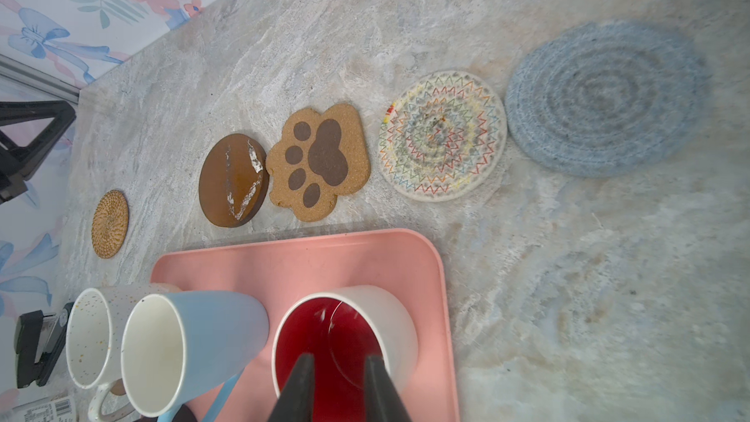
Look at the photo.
If the speckled cream mug were pushed directly away from the centre of the photo, which way would it move in the image, right or left? Answer in JSON.
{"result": "left"}
Which vertical rule-of-thirds line is the speckled cream mug nearer to: right or left? Answer in JSON.
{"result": "left"}
